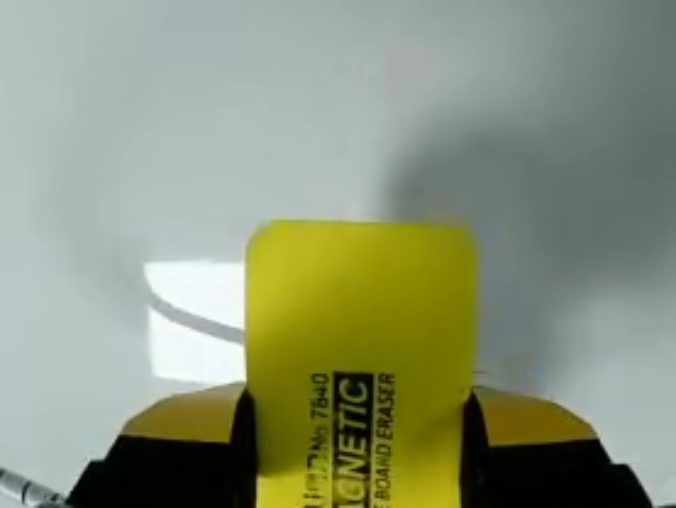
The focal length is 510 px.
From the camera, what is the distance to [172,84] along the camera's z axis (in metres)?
0.183

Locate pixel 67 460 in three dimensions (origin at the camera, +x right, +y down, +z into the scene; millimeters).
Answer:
(-138, 111, 224)

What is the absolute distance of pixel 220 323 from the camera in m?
0.195

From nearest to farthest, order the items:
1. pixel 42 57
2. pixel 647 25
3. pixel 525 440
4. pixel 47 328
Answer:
1. pixel 525 440
2. pixel 647 25
3. pixel 42 57
4. pixel 47 328

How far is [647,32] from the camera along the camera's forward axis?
15.1cm

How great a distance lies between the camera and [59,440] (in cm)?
22.3

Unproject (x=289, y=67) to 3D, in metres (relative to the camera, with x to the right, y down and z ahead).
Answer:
(-0.018, -0.066, 0.175)

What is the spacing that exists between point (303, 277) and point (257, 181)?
0.089m

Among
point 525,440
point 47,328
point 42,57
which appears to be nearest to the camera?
point 525,440

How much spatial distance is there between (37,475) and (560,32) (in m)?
0.326

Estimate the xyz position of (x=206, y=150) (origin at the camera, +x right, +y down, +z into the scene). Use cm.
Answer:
(-4.9, -3.8, 18.5)

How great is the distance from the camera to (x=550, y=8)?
15.6 centimetres

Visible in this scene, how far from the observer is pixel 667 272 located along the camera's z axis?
0.540 ft

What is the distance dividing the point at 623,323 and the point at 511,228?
0.192 ft

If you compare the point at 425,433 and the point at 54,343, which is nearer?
the point at 425,433

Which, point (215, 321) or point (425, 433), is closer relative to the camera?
point (425, 433)

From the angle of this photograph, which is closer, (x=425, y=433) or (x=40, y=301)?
(x=425, y=433)

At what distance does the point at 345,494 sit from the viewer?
100 mm

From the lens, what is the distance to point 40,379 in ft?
0.716

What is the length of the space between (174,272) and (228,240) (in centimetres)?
2.7

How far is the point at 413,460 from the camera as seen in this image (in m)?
0.100

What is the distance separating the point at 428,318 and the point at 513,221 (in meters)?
0.085

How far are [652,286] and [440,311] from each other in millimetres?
116
